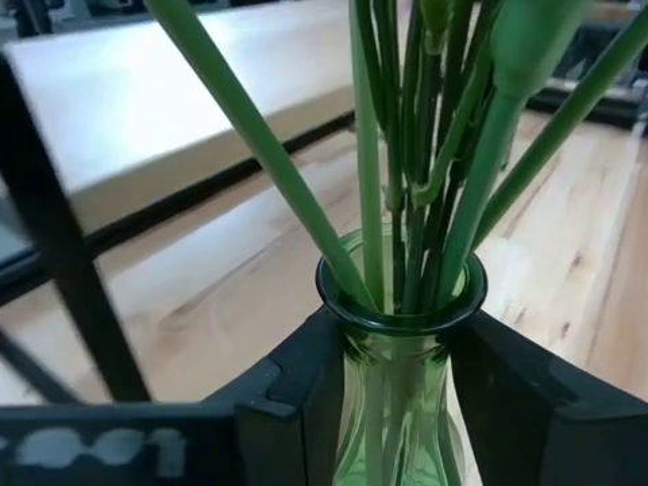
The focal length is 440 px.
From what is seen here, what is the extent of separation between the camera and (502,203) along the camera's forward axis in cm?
7.6

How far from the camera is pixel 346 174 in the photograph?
0.43 meters

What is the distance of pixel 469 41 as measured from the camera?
64 mm

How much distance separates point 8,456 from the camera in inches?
1.45

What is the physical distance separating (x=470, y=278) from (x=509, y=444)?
0.03 metres

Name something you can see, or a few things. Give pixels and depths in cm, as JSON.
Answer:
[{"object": "green vase", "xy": [393, 405], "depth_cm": 9.9}]

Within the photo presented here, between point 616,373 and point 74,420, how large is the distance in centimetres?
26.8

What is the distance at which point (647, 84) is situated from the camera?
1.923 ft

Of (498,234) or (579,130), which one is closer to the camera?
(498,234)

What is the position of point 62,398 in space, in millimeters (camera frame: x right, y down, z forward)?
(-132, 80, 232)

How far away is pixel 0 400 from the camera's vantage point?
0.768ft

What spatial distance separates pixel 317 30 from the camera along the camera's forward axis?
26.7 cm

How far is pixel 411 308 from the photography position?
8.9cm

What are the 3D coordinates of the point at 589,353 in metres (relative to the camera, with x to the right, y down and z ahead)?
(0.154, 0.064, 0.238)

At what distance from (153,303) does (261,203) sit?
137 millimetres

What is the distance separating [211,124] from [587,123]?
0.56 metres

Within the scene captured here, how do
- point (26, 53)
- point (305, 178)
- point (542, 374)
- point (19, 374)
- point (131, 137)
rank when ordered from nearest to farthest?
point (542, 374) < point (131, 137) < point (26, 53) < point (19, 374) < point (305, 178)

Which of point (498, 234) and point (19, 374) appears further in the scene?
point (498, 234)
